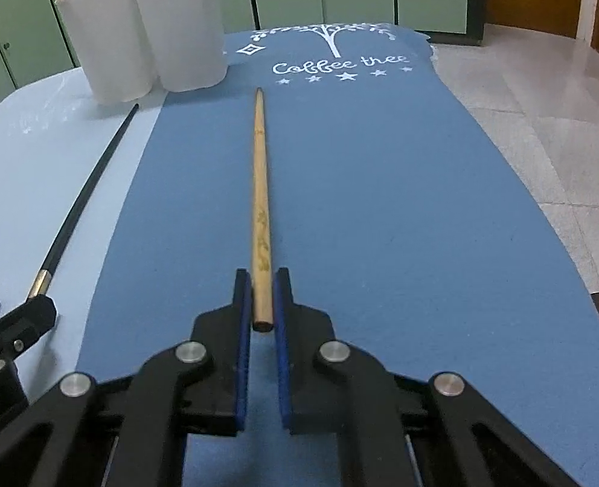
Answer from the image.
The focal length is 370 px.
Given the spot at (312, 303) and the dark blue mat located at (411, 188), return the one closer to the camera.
spot at (312, 303)
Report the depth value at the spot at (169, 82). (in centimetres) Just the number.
31.4
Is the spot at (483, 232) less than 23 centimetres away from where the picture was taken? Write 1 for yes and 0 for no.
1
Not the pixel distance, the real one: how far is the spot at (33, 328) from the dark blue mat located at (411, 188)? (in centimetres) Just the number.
21.0
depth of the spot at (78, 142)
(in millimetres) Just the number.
278
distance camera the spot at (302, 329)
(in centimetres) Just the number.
8.8
